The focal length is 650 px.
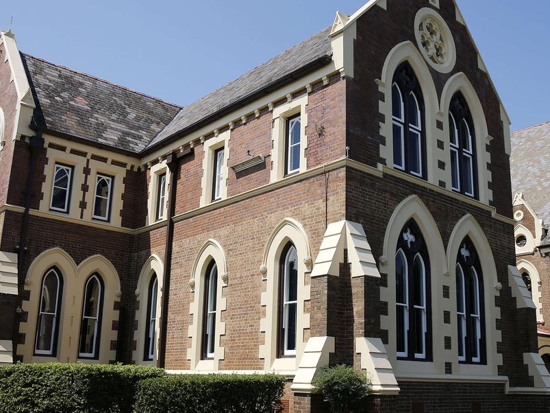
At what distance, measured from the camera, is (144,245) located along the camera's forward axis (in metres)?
21.5

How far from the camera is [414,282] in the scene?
15739 mm

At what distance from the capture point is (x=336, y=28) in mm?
15395

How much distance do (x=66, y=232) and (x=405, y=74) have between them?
11.4 m

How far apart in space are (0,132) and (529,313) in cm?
1774

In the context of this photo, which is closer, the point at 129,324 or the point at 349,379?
the point at 349,379

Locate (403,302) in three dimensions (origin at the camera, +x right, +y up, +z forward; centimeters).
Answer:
(305, -228, 1525)

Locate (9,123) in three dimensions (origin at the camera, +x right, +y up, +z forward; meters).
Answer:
(-8.58, 2.67, 21.10)

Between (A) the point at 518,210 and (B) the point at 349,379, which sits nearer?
(B) the point at 349,379

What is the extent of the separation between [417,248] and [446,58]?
610 cm

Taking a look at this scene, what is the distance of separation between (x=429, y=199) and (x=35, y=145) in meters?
12.2

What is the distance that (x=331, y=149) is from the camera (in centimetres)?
1507

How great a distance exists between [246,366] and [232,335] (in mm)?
1047

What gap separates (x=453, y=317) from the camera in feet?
53.4

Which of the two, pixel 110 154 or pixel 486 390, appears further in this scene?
pixel 110 154

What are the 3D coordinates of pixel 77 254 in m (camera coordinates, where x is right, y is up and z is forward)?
(-6.25, -1.50, 20.56)

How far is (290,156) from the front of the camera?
655 inches

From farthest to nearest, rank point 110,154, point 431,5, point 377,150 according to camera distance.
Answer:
1. point 110,154
2. point 431,5
3. point 377,150

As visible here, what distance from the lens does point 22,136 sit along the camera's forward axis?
20225 millimetres

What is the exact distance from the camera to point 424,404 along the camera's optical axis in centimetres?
1457

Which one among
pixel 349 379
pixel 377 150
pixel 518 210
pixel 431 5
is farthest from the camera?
pixel 518 210

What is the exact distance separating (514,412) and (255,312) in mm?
7463

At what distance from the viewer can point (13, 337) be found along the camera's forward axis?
18.6 m
